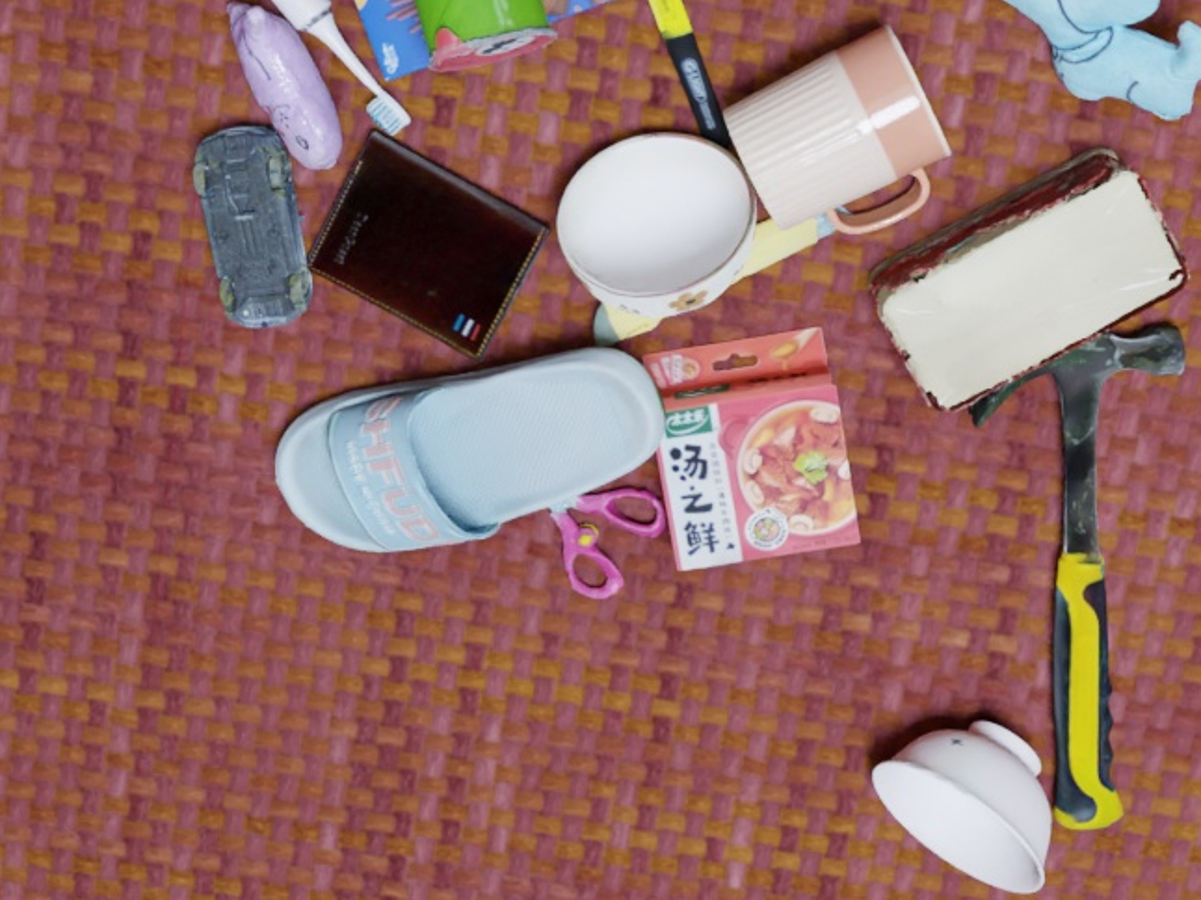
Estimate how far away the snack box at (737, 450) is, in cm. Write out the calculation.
Edges: (734, 340), (768, 558)
True size ≈ 13.3 cm
Size in the image = √((768 − 734)² + (558 − 340)²) = 221 px
Focal length ≈ 1710 px
Distance = focal length × true size ÷ size in the image = 1710 × 13.3 ÷ 221 = 102.9 cm
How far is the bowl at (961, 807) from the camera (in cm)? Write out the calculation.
Edges: (882, 804), (1051, 805)
True size ≈ 10.4 cm
Size in the image = √((1051 − 882)² + (805 − 804)²) = 169 px
Distance = focal length × true size ÷ size in the image = 1710 × 10.4 ÷ 169 = 105.2 cm
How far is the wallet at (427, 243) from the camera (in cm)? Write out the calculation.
Edges: (336, 195), (519, 290)
True size ≈ 12.3 cm
Size in the image = √((519 − 336)² + (290 − 195)²) = 206 px
Distance = focal length × true size ÷ size in the image = 1710 × 12.3 ÷ 206 = 102.1 cm
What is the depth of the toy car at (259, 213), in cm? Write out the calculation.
Edges: (233, 126), (269, 328)
True size ≈ 12.1 cm
Size in the image = √((269 − 233)² + (328 − 126)²) = 205 px
Distance = focal length × true size ÷ size in the image = 1710 × 12.1 ÷ 205 = 100.9 cm
